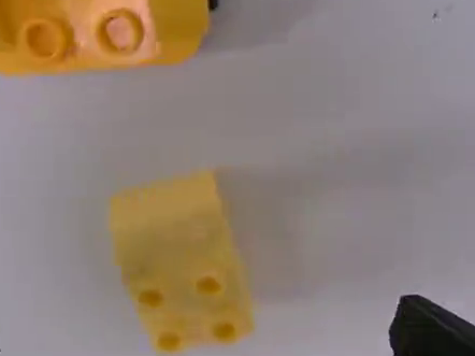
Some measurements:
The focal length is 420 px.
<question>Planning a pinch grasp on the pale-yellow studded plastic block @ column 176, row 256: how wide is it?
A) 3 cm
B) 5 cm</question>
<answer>A</answer>
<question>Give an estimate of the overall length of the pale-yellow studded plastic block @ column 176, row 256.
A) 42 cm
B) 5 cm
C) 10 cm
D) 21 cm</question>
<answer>B</answer>
